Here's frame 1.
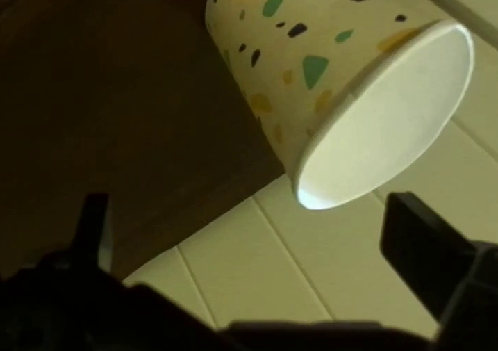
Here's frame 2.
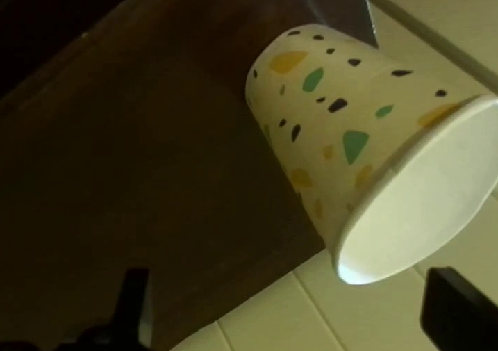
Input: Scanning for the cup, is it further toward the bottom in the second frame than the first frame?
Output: yes
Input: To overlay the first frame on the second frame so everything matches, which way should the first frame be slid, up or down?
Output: down
